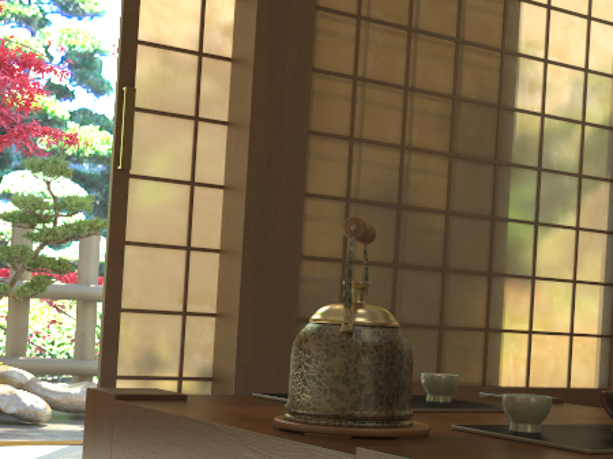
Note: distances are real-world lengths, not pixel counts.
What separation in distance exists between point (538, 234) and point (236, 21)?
1699 millimetres

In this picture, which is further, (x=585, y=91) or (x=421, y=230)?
(x=585, y=91)

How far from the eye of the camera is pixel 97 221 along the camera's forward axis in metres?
6.45

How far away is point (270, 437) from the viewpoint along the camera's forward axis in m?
1.57

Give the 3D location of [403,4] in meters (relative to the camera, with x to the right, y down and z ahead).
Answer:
(0.41, -0.94, 5.13)

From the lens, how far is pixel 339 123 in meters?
4.96

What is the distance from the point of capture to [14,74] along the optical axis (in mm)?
8228

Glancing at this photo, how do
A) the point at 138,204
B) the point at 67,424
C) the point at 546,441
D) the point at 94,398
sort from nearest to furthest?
the point at 546,441 → the point at 94,398 → the point at 138,204 → the point at 67,424

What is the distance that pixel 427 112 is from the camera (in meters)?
5.17

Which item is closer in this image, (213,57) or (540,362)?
(213,57)

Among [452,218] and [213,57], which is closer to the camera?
[213,57]

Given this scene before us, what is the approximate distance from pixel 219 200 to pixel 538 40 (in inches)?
68.4

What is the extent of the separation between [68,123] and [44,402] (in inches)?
209

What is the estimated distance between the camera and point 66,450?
408cm

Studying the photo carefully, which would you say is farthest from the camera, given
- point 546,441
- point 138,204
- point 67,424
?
point 67,424

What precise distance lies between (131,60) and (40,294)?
2155 mm

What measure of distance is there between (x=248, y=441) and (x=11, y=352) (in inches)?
221

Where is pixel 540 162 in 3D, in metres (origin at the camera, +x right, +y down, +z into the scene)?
(1.07, -0.31, 5.48)

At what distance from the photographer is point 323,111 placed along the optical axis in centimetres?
492

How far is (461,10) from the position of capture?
5.27 meters

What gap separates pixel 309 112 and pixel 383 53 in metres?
0.44

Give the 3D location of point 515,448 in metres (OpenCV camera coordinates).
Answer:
(0.27, 0.29, 1.55)

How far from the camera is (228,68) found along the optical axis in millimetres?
4834
